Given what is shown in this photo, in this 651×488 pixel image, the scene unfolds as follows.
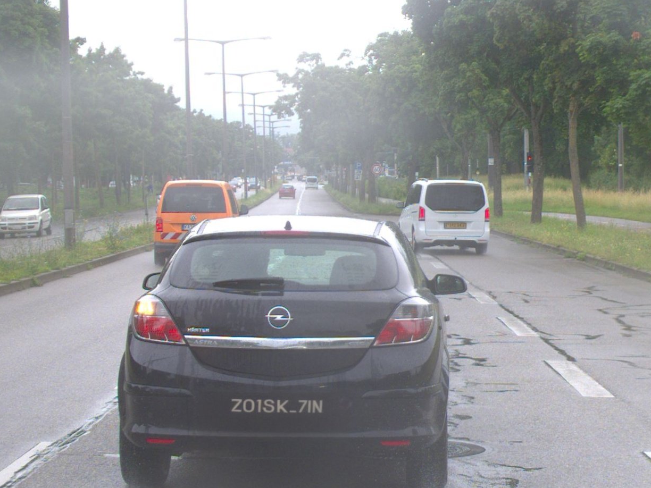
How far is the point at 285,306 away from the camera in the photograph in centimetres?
836

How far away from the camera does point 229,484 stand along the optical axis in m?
8.29

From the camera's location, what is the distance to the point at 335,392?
27.4 ft

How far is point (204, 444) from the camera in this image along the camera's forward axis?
8.32 m

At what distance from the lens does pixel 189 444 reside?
27.5ft

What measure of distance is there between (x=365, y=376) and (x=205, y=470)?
2.83ft

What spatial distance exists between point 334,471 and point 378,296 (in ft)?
2.70

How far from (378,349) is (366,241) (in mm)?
514

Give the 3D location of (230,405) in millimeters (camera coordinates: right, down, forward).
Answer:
(-434, 727, 8296)

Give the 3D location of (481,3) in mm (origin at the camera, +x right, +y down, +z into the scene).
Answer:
(5369, -8232, 62542)

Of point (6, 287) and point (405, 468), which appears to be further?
point (6, 287)

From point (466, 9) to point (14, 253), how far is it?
33284mm

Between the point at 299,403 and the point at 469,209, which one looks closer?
the point at 299,403

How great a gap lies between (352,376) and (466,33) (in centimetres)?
5606

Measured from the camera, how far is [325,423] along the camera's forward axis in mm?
8332

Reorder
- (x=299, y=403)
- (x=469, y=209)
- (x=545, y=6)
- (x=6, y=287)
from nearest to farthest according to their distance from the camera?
(x=299, y=403)
(x=6, y=287)
(x=469, y=209)
(x=545, y=6)

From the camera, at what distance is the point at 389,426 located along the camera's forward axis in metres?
8.32

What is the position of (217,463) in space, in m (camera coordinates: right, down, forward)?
(-0.49, 0.99, 8.30)

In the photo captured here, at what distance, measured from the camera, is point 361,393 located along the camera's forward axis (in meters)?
8.32

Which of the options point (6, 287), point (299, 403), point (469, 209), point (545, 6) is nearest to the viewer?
point (299, 403)

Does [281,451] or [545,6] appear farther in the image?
[545,6]

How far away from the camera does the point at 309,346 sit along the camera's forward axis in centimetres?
835

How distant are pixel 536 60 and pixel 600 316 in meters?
39.9
